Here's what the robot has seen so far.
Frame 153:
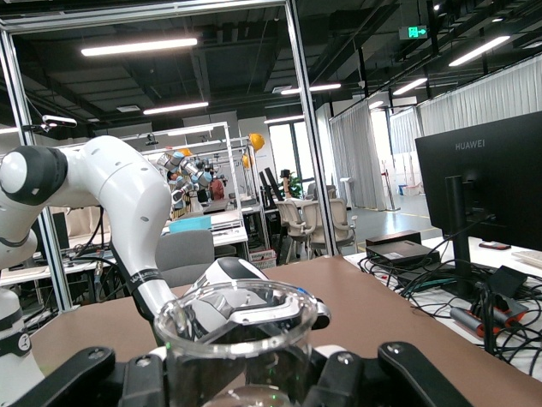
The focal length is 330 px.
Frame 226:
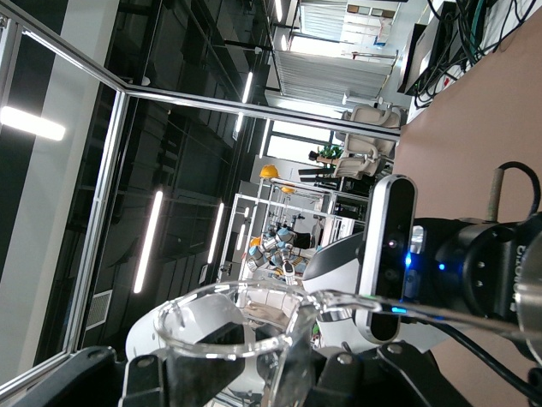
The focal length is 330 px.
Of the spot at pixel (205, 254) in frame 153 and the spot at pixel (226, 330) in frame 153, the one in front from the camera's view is the spot at pixel (226, 330) in frame 153.
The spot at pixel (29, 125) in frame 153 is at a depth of 4 feet.
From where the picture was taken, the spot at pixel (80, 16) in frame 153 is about 4 feet away.
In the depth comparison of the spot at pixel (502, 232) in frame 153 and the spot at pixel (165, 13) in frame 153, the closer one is the spot at pixel (502, 232) in frame 153.
